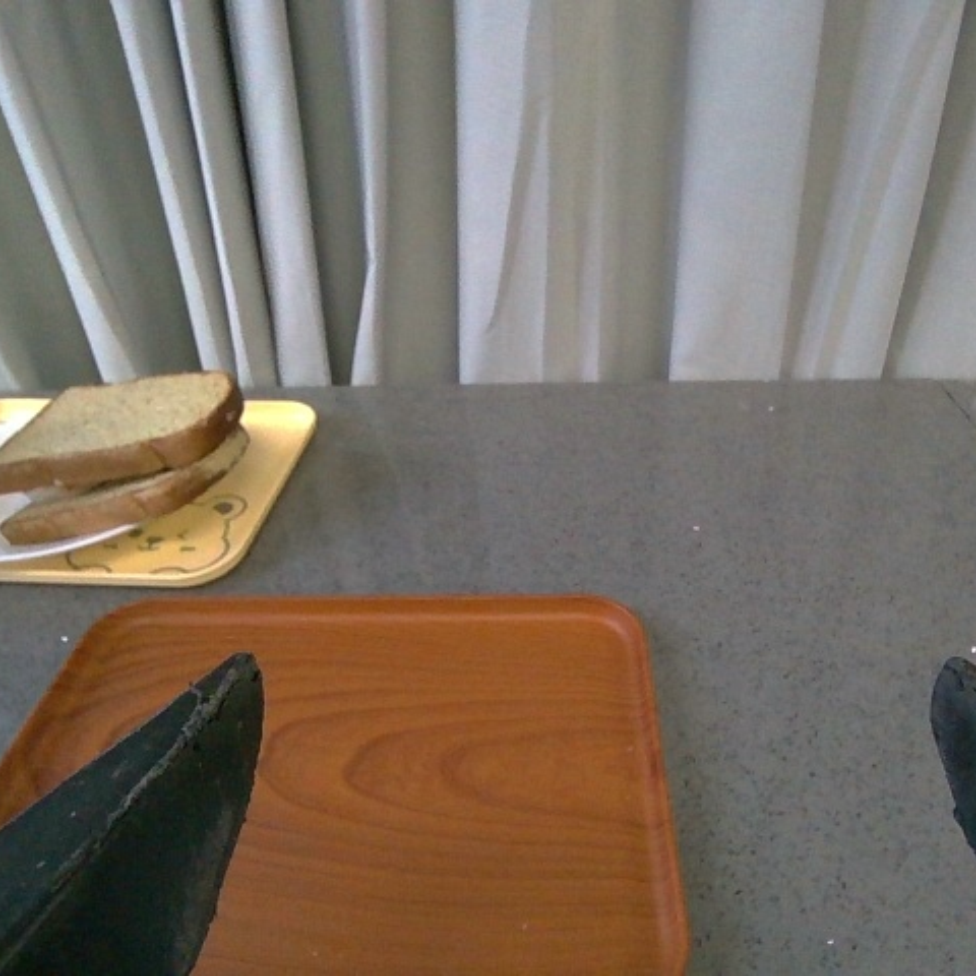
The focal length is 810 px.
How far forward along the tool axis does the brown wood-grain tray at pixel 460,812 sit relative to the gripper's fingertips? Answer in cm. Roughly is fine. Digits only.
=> 16
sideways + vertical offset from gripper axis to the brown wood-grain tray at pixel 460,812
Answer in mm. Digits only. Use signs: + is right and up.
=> [-40, -227]
